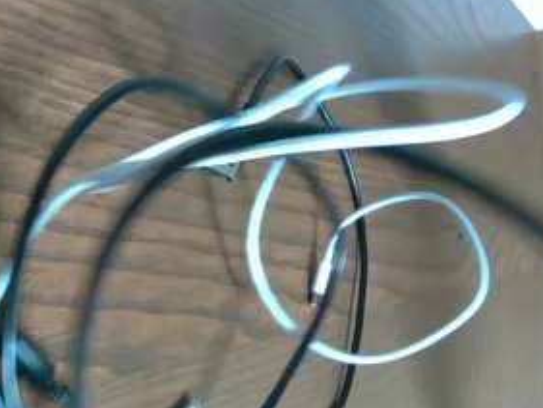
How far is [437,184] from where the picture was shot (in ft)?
1.786

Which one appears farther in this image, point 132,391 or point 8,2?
point 132,391

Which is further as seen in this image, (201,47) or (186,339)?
(201,47)

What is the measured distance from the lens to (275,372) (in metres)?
0.299

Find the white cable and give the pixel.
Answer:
[395, 136]

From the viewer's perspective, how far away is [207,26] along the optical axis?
0.924ft

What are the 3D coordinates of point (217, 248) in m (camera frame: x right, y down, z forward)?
(-0.024, 0.019, 0.271)

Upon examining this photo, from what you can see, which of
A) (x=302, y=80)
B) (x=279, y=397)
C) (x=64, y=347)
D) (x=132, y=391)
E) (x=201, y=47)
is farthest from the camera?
(x=302, y=80)

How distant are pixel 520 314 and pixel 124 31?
2.147ft

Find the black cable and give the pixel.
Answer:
(91, 111)

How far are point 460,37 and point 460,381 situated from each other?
330mm

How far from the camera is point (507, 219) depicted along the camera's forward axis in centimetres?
75.2

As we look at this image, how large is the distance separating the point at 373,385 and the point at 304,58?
20.1 centimetres

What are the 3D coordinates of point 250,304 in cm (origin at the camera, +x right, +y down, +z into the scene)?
(-1.1, 4.6, 28.7)

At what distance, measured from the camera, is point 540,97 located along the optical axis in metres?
1.000

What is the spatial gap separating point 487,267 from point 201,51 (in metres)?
0.468

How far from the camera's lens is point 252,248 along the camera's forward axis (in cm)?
29.4

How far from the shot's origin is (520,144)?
852 millimetres

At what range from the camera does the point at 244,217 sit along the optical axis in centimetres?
29.2
